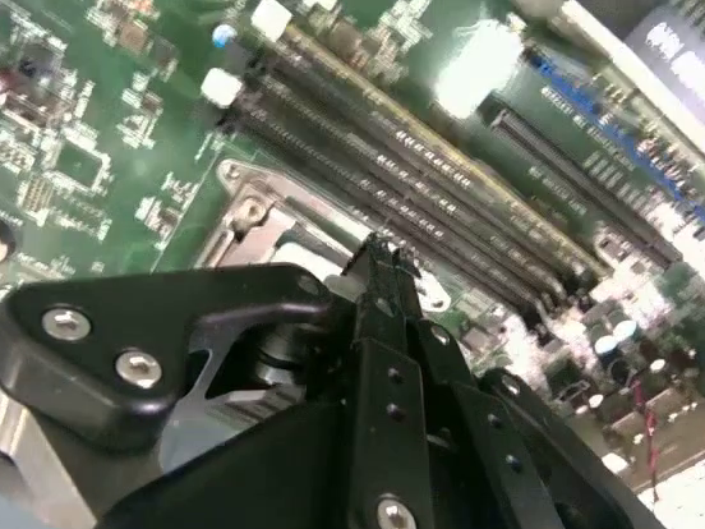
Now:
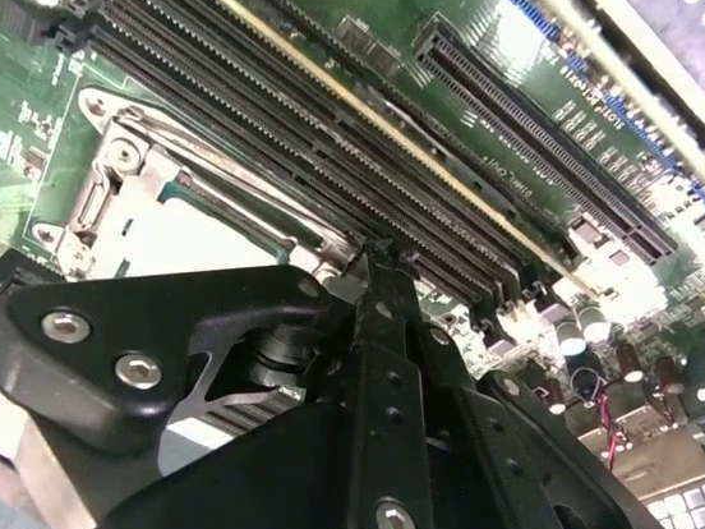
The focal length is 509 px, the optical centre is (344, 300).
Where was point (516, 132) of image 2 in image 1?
[557, 175]
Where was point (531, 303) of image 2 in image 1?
[574, 308]
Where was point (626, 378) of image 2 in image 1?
[651, 367]
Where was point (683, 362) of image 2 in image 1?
[692, 352]
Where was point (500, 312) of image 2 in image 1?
[550, 318]
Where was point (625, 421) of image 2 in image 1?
[653, 404]
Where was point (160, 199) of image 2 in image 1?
[276, 245]
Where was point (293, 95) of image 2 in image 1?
[389, 157]
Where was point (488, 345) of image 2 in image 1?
[541, 347]
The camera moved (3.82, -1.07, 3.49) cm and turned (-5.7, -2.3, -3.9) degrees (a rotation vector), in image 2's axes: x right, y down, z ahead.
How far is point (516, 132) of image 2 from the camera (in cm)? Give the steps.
Same point in image 1: (557, 175)
Lens distortion: small
Without the rotation = (557, 175) rotated by (5.7, 2.3, 3.9) degrees = (598, 133)
Shift in x = 598 − 516 = 82 px
Pixels from centre = 598 − 344 = 254 px
Depth = (focal length × move right − pixels from centre × move ahead) ÷ shift = (509 × 3.82 − 254 × 3.49) ÷ 82 = (1944.38 − 886.46) ÷ 82 = 1057.92 ÷ 82 = 12.9 cm
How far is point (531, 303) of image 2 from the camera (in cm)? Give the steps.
Same point in image 1: (574, 308)
Lens distortion: small
Without the rotation = (574, 308) rotated by (5.7, 2.3, 3.9) degrees = (600, 274)
Shift in x = 600 − 531 = 69 px
Pixels from centre = 600 − 344 = 256 px
Depth = (focal length × move right − pixels from centre × move ahead) ÷ shift = (509 × 3.82 − 256 × 3.49) ÷ 69 = (1944.38 − 893.44) ÷ 69 = 1050.94 ÷ 69 = 15.2 cm
